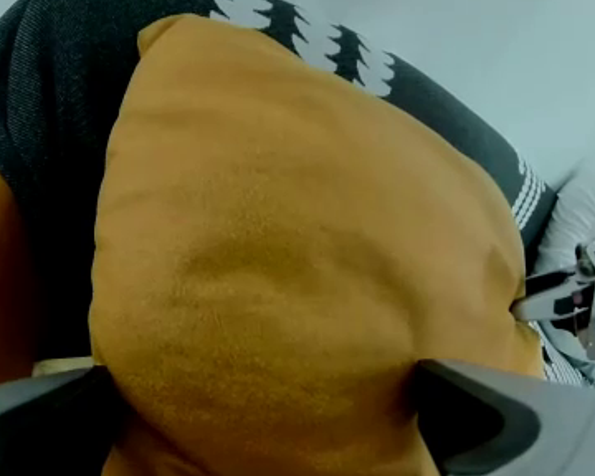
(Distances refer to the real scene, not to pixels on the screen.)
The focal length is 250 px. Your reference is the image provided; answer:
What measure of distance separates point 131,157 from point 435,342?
0.170 meters

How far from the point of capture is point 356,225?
0.106 meters

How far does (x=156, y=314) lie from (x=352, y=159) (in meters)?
0.107

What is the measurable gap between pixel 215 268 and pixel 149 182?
0.171 ft

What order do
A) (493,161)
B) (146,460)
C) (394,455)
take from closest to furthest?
(146,460) → (394,455) → (493,161)

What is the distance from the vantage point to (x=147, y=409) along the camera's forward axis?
7.1 centimetres

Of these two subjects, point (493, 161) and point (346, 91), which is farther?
point (493, 161)

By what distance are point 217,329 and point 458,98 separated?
0.455m

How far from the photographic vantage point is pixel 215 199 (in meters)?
0.094

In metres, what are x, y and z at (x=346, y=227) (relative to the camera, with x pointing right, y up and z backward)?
(0.021, 0.005, -0.105)

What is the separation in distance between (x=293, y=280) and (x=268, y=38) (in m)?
0.146

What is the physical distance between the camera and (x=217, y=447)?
71mm

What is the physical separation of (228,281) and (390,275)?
0.070m

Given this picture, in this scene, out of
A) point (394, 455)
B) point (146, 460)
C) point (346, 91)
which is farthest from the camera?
point (346, 91)

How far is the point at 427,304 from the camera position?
0.366 feet

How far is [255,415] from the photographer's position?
7.7cm

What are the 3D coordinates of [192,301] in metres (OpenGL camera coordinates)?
(-0.031, -0.019, -0.069)

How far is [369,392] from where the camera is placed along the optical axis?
0.094 metres

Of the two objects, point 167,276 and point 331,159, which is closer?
point 167,276

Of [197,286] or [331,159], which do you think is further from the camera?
[331,159]

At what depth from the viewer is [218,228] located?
3.72 inches

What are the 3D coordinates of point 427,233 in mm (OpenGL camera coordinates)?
(66, 2, -122)

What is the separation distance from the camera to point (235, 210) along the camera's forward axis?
0.317 feet
